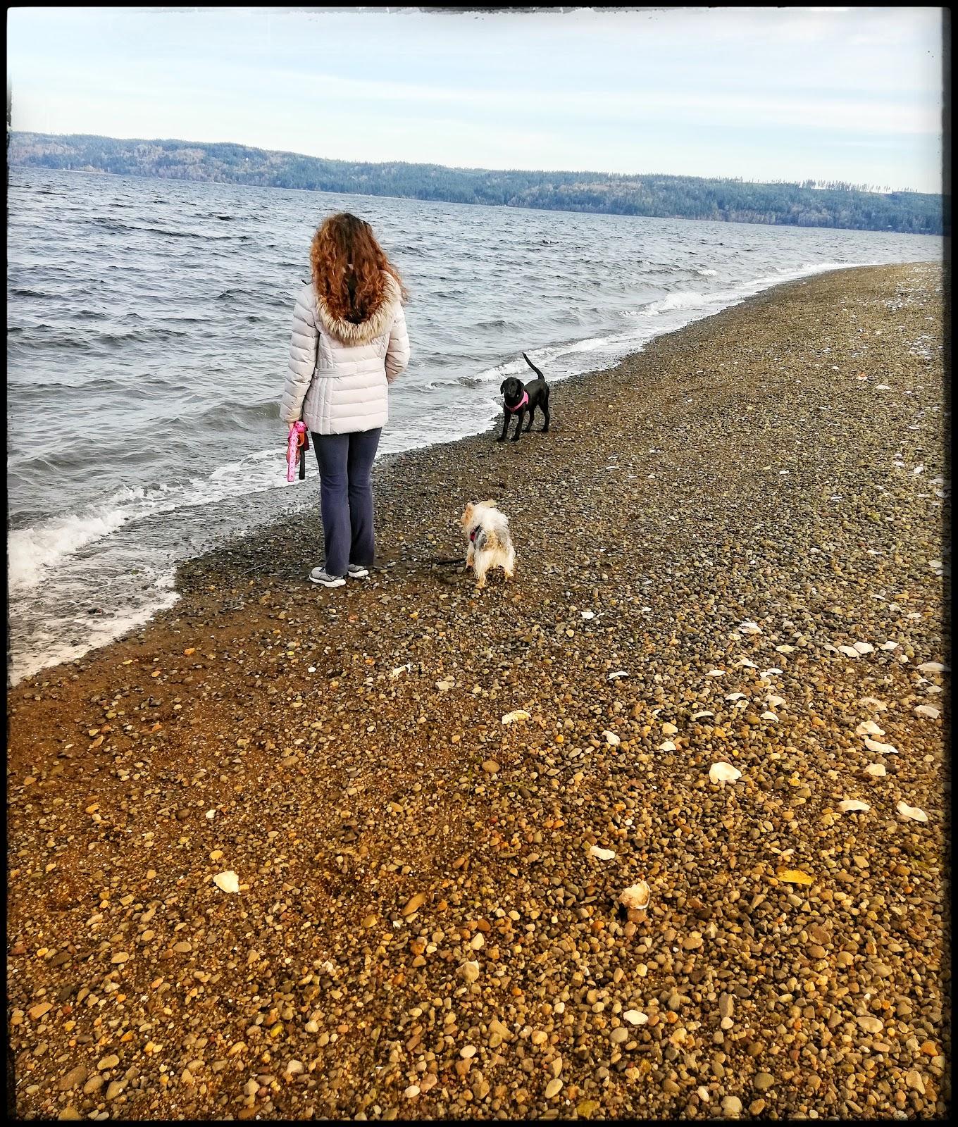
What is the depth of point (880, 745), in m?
4.14
